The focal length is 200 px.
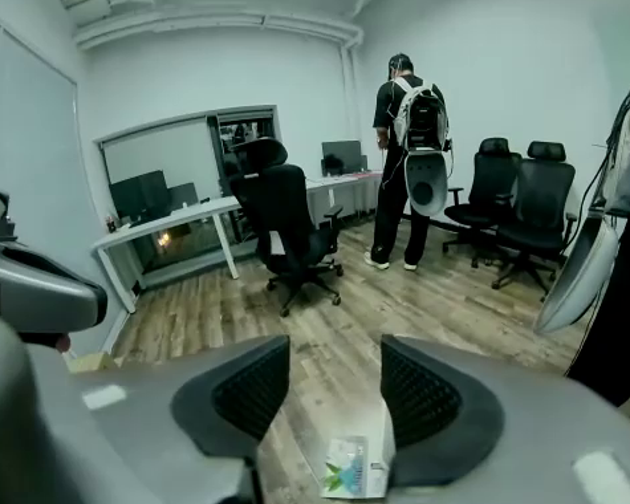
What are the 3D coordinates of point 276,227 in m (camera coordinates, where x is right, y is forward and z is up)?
(-0.231, 1.184, 0.145)

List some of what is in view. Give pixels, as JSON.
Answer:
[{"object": "packet", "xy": [357, 470]}]

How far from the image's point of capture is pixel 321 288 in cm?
167.8

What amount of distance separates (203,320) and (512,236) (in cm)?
246.3

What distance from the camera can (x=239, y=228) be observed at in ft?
9.135

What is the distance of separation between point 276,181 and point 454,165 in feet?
7.004

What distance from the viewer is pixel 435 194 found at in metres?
1.249

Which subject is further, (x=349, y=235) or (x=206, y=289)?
(x=349, y=235)

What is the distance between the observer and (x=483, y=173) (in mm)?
1544

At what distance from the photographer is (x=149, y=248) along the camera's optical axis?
8.292 ft

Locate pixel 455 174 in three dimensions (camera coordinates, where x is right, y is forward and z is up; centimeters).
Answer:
(164.5, 192.8, 90.1)

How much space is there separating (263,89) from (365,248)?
7.711 feet

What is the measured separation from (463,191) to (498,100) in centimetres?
107.1

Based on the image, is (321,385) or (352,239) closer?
(321,385)

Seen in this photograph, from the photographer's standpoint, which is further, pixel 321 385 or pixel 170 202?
pixel 170 202

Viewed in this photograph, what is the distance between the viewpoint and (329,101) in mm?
2434

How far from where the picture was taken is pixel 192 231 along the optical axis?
106.92 inches

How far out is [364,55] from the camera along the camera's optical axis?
2222mm
